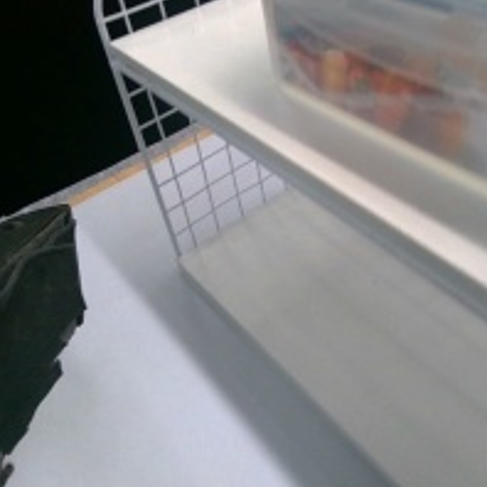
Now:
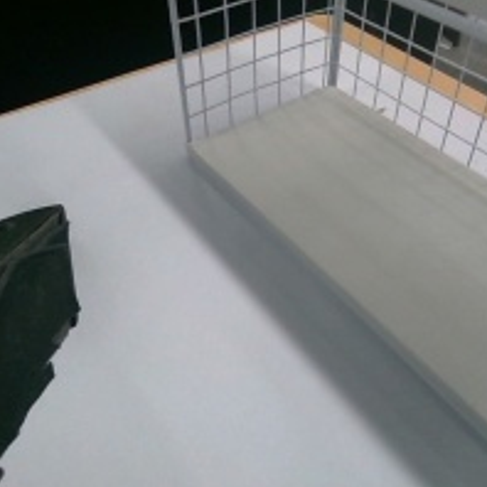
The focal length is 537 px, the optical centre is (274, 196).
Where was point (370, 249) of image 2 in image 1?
[355, 365]
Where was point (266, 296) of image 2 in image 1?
[260, 422]
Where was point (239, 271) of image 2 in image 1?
[233, 396]
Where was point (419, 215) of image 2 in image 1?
[402, 319]
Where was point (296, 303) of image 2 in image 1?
[288, 428]
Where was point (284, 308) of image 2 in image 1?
[276, 435]
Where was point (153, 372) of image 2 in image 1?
out of view
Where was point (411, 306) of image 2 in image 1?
[397, 428]
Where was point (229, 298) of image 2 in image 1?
[225, 428]
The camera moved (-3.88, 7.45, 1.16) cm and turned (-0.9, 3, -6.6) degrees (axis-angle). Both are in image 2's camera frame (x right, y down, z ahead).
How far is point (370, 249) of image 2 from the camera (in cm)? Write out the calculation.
Match in image 1: (355, 365)
Lens distortion: small
Without the rotation = (355, 365) rotated by (0.9, -3, 6.6) degrees = (307, 361)
Shift in y = 361 − 249 = 112 px
Pixels from centre = 361 − 196 = 165 px
Depth = (focal length × move down − pixels from centre × move ahead) ÷ shift = (537 × 7.45 − 165 × 1.16) ÷ 112 = (4000.65 − 191.4) ÷ 112 = 3809.25 ÷ 112 = 34.0 cm
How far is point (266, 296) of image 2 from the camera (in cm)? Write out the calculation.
Match in image 1: (260, 422)
Lens distortion: small
Without the rotation = (260, 422) rotated by (0.9, -3, 6.6) degrees = (207, 408)
Shift in y = 408 − 296 = 112 px
Pixels from centre = 408 − 196 = 212 px
Depth = (focal length × move down − pixels from centre × move ahead) ÷ shift = (537 × 7.45 − 212 × 1.16) ÷ 112 = (4000.65 − 245.92) ÷ 112 = 3754.73 ÷ 112 = 33.5 cm
